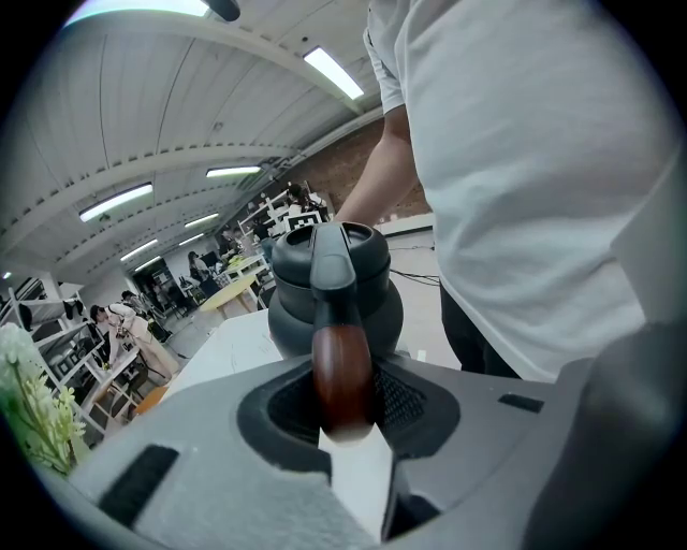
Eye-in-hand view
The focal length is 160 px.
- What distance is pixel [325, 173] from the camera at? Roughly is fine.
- 362 cm
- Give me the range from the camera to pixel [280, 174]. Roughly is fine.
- 402 cm
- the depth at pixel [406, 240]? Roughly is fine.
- 312 cm
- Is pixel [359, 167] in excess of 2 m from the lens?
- yes
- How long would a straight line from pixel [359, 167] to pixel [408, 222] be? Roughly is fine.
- 166 cm
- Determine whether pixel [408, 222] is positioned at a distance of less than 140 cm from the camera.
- no
